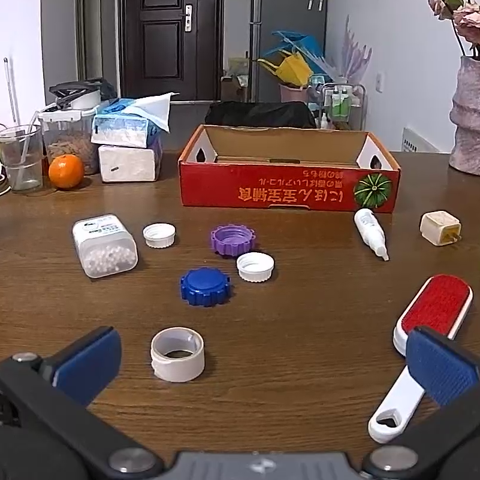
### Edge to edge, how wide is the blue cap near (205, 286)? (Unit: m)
0.051 metres

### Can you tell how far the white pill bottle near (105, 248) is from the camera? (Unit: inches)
19.2 inches

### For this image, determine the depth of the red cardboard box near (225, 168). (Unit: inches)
25.3 inches

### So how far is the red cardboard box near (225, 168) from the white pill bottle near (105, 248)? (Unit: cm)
22.6 centimetres

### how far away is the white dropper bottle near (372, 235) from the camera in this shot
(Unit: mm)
563 millimetres

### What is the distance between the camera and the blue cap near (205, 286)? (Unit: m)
0.458 metres

